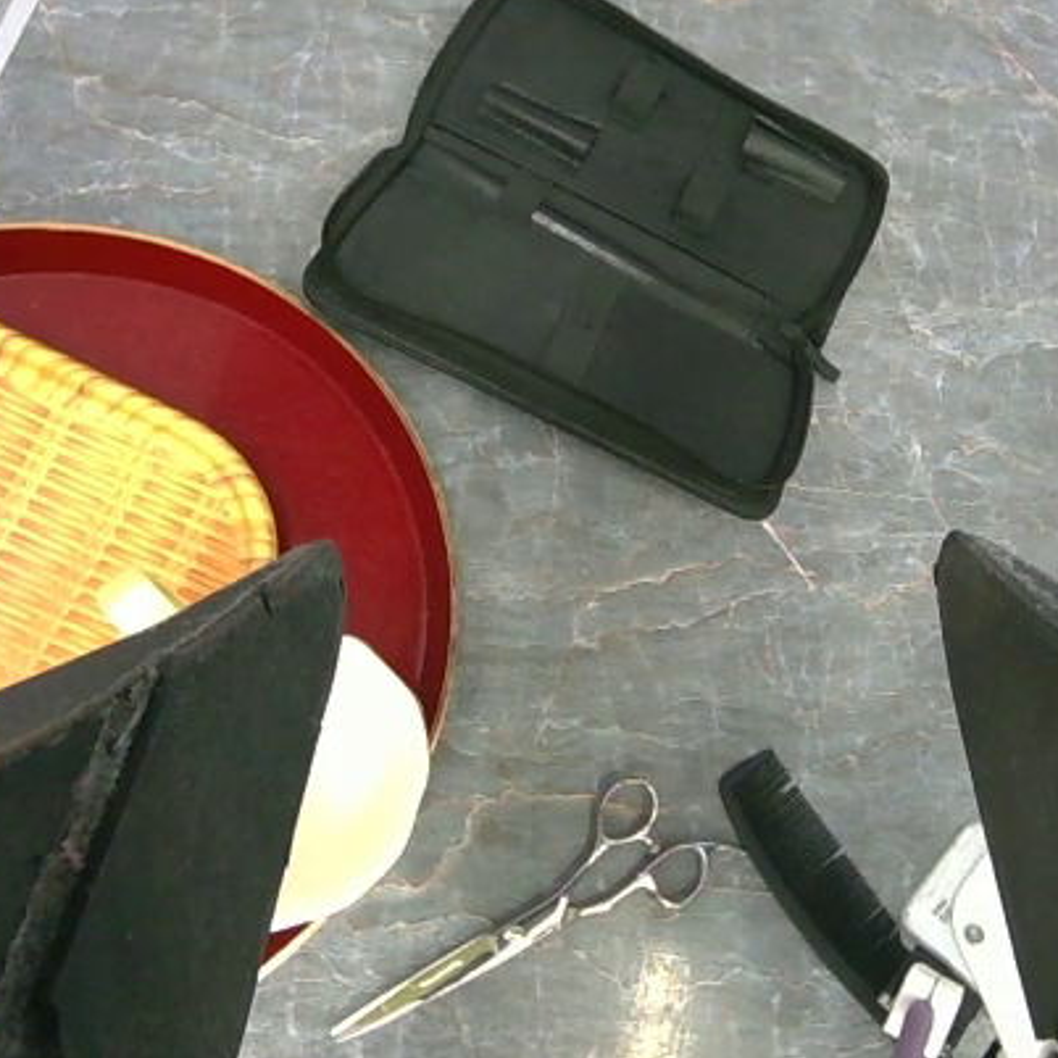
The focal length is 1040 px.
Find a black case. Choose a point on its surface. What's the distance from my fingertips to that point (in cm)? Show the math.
Where the fingertips would meet: at (640, 566), depth ≈ 14.9 cm
Black case: at (598, 230), depth ≈ 48.0 cm
Forward = object depth - fingertip depth = 48.0 - 14.9 = 33.1 cm
Right of the fingertips ≈ -2.3 cm
Down from the fingertips ≈ -11.5 cm
Distance = sqrt(forward^2 + right^2 + down^2) = sqrt(33.1^2 + (-2.3)^2 + (-11.5)^2) = 35.1 cm
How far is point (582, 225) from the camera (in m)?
0.478
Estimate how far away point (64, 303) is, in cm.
41.1
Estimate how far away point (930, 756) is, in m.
0.460
